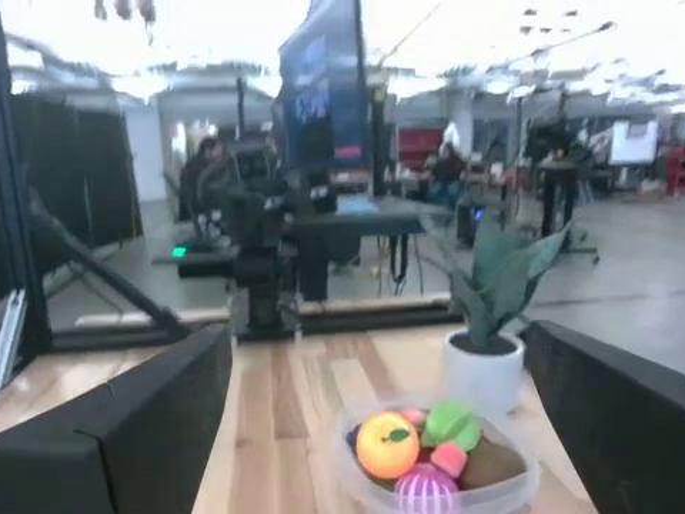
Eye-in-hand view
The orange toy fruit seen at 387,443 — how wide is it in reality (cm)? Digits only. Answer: 5.1
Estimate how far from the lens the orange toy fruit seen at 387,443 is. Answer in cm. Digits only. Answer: 37.7
